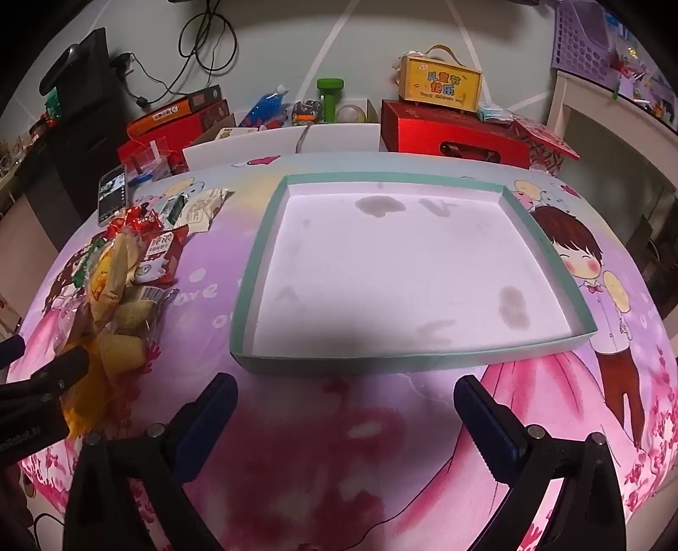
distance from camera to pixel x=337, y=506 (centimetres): 12
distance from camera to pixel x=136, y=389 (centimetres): 16
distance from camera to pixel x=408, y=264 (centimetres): 23
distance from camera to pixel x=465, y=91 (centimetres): 46
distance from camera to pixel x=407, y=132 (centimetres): 43
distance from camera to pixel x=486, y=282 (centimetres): 22
